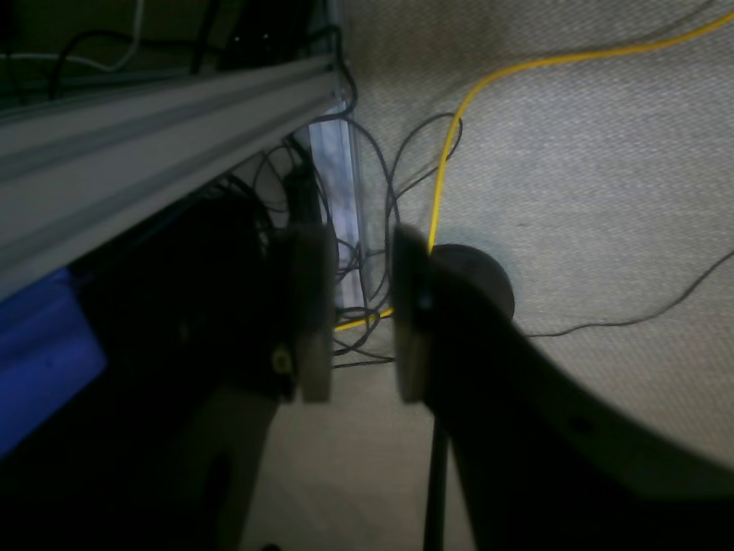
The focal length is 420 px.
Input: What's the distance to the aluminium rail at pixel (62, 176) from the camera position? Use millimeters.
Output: about 183 millimeters
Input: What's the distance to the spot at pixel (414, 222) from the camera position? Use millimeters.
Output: about 684 millimeters
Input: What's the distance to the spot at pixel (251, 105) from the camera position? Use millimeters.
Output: about 341 millimeters
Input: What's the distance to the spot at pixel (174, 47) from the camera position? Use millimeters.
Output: about 619 millimeters
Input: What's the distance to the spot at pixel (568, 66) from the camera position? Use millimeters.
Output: about 536 millimeters
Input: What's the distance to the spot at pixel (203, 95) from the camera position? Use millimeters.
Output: about 281 millimeters
